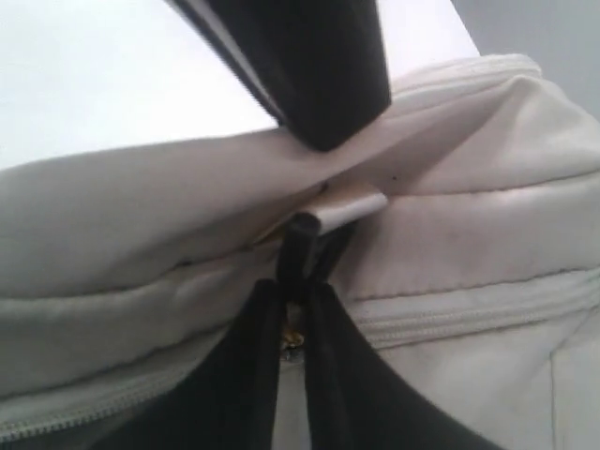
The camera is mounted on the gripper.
Quick one: depth of the spot at (187, 134) (cm)? Number only. Answer: 29.9
am i right that the spot at (56, 48) is further from camera than the spot at (452, 37) Answer: no
Compute the norm of the vector from the spot at (67, 13) to the spot at (56, 48). [cm] Number only. Answer: 3.1
Which is the more faraway one, the spot at (23, 93) or the spot at (234, 106)? Answer: spot at (234, 106)
Estimate the true distance between the spot at (172, 42) and the spot at (234, 106). [cm] Number only. Answer: 6.4
The spot at (67, 13) — depth (cm)? Number only. Answer: 30.9
Is the spot at (172, 42) less than 20 cm away from where the picture was taken? Answer: no
